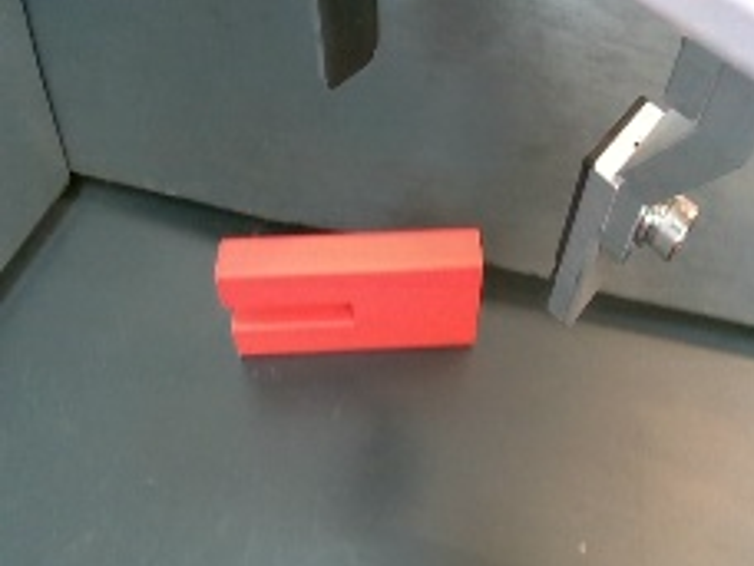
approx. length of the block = 99 mm
